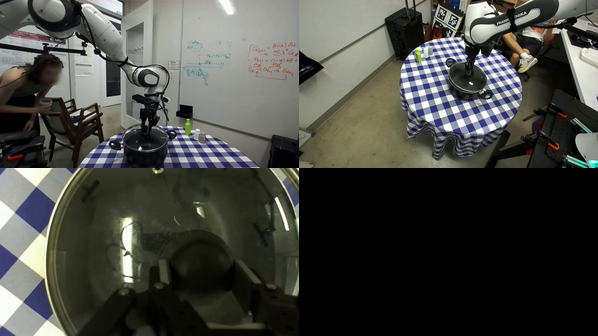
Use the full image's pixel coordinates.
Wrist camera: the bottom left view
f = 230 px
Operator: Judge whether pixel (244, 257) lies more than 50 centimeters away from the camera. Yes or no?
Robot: No
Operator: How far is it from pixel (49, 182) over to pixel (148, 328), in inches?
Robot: roughly 9.8 inches
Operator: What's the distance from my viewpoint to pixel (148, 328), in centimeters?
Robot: That's 12.2 centimeters.
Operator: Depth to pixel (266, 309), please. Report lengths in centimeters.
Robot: Looks like 10.0 centimeters.
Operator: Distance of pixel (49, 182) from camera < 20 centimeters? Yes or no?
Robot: No
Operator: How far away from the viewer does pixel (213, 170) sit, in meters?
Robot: I'd say 0.196 meters.
